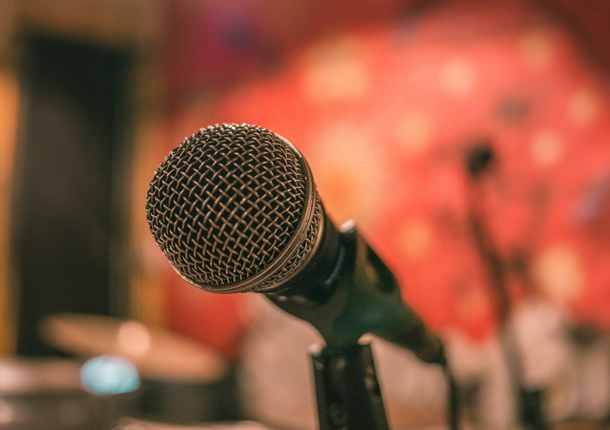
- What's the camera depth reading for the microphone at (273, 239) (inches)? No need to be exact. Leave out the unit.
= 8
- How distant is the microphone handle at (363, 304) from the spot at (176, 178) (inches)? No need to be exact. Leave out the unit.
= 3
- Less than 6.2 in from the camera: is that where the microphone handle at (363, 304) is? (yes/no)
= no
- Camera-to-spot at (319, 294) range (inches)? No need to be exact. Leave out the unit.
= 9
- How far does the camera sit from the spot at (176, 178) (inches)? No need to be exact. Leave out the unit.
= 8
